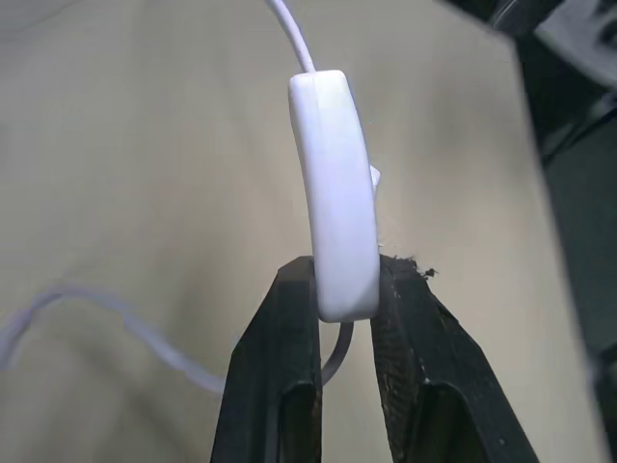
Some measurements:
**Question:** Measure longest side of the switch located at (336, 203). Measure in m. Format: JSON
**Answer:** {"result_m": 0.055}

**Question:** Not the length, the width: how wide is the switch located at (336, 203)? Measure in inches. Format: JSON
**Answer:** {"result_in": 0.6}

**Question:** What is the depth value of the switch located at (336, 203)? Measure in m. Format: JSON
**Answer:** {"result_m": 0.081}

